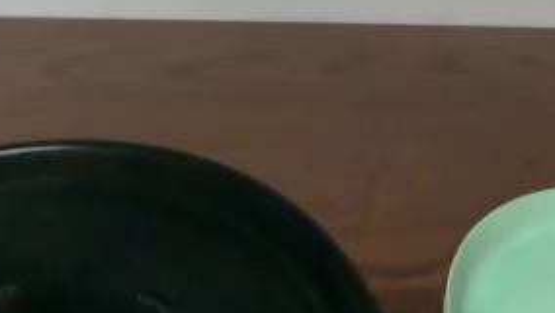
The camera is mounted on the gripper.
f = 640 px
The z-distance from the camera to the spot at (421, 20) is 58.4 cm.
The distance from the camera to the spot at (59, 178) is 39.1 cm.
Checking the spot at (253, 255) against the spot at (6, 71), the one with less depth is the spot at (253, 255).
